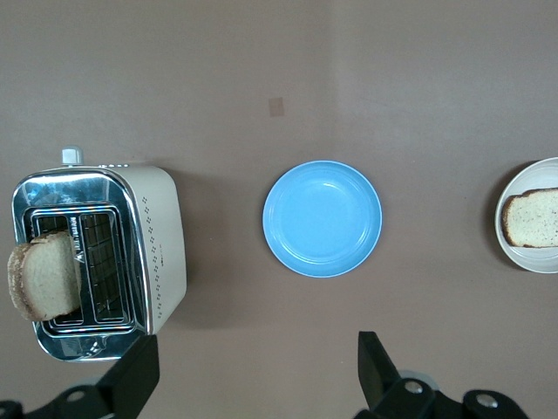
1. which way should the gripper go, right or left, to line up with the blue plate at [323, 218]?
Right.
2. From the camera's view, is the toaster to the left of my hand? Reply YES or NO.
YES.
